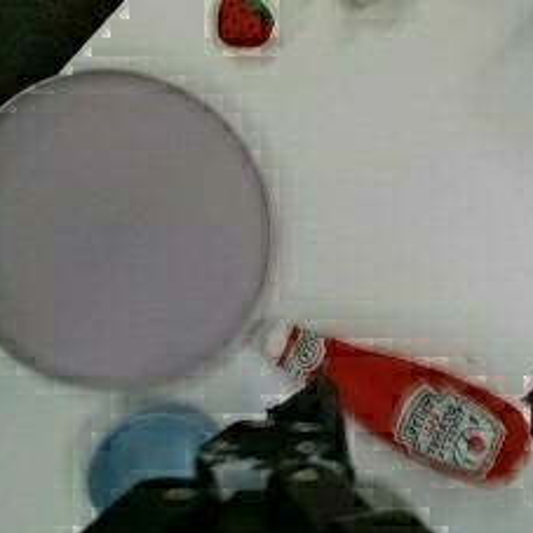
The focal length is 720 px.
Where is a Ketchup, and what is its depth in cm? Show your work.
Location: (433, 414)
Endpoints: (269, 334), (523, 461)
Span in pixels = √((523 − 269)² + (461 − 334)²) = 284 px
Real span ≈ 21.5 cm
Depth = focal length × real span / span in pixels = 720 × 21.5 / 284 = 54.5 cm
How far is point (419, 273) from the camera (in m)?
0.589
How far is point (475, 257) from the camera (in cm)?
59.0
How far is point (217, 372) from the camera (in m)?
0.584
